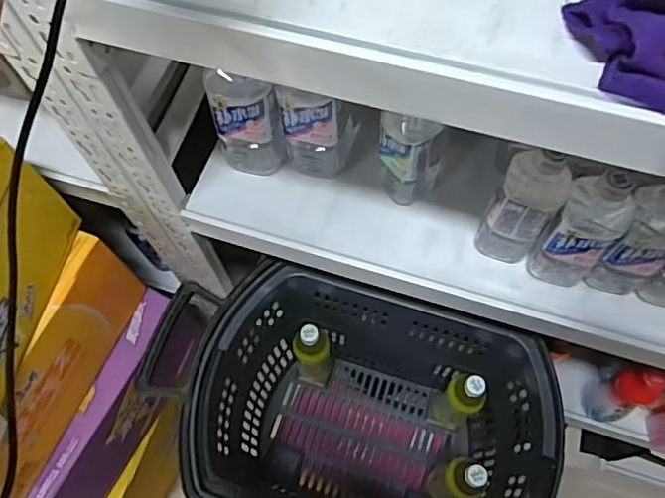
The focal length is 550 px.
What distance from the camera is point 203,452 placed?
0.737 metres

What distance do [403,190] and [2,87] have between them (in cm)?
62.5

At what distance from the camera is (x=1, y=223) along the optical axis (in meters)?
0.685

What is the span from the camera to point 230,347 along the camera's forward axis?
824 mm

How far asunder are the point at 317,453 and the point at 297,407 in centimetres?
9.5

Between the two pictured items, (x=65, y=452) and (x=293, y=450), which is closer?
(x=65, y=452)

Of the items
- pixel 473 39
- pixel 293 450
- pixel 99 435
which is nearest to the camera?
pixel 473 39

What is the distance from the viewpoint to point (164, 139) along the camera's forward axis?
0.710 meters

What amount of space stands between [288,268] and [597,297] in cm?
42.6

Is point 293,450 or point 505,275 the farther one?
point 293,450

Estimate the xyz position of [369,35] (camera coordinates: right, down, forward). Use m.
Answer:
(0.027, -0.152, 0.394)

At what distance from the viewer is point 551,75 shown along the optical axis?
1.228 ft

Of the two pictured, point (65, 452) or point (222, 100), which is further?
point (65, 452)

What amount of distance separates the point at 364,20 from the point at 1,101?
695 mm

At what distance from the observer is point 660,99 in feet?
1.141

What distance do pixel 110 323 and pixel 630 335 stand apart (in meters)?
0.794

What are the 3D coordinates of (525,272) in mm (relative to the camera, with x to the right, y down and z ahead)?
(245, 30, 703)

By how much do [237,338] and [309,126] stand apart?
357 millimetres

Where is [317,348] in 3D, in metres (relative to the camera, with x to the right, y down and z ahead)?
(-0.027, 0.176, 0.975)

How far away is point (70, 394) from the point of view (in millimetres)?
907

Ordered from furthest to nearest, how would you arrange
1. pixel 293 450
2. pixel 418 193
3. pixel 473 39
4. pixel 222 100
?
pixel 293 450 > pixel 418 193 > pixel 222 100 > pixel 473 39

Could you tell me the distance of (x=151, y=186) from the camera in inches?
27.72

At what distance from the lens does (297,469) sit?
3.440 ft
